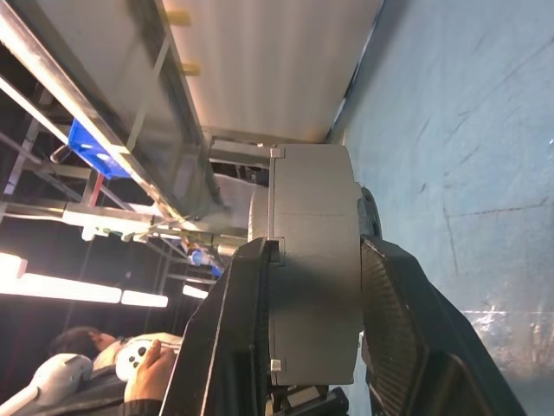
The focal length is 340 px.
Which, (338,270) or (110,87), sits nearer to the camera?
(338,270)

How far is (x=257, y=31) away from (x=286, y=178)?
764 mm

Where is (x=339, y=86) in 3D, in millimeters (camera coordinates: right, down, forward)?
(172, -312, 865)

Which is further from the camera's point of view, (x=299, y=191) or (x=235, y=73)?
(x=235, y=73)

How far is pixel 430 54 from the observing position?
35.1cm

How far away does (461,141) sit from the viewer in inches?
10.45

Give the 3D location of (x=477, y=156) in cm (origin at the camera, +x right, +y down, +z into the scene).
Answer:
(14.6, -3.8, 24.1)

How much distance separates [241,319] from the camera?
0.216 ft

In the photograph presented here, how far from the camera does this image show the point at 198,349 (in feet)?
0.208

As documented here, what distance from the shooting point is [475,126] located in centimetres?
24.9

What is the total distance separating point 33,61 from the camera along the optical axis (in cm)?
41.8

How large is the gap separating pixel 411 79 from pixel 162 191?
25.74 inches

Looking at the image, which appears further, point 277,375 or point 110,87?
point 110,87

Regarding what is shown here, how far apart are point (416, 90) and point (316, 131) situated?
0.678m

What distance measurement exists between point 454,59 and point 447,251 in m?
0.170

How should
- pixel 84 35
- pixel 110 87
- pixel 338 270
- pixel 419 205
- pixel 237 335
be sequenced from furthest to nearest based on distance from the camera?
pixel 110 87 → pixel 84 35 → pixel 419 205 → pixel 338 270 → pixel 237 335

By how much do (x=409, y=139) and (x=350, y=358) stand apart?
332mm

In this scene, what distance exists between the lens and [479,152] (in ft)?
0.780

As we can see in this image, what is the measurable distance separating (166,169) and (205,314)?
33.79 inches

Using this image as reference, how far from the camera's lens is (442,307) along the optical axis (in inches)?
2.63

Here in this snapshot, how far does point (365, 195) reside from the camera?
0.350 ft

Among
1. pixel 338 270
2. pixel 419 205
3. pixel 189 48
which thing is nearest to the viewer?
pixel 338 270

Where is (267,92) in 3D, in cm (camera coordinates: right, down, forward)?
(-1.1, -31.7, 92.5)
